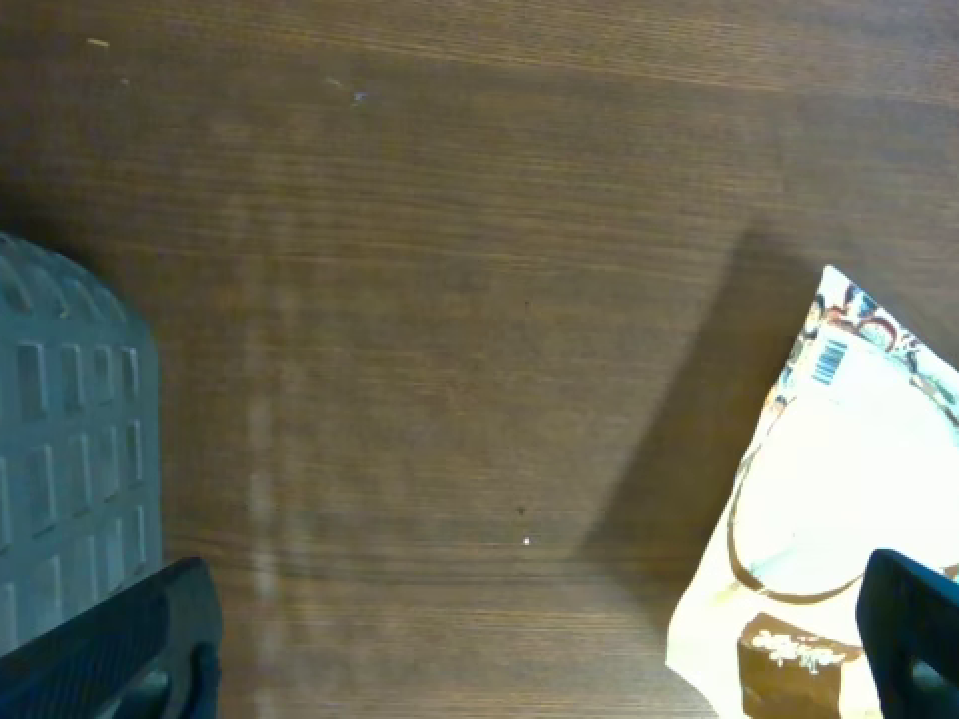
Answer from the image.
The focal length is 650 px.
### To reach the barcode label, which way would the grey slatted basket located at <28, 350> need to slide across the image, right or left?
right

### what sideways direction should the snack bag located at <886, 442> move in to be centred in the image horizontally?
left

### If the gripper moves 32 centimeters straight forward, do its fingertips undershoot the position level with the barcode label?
no

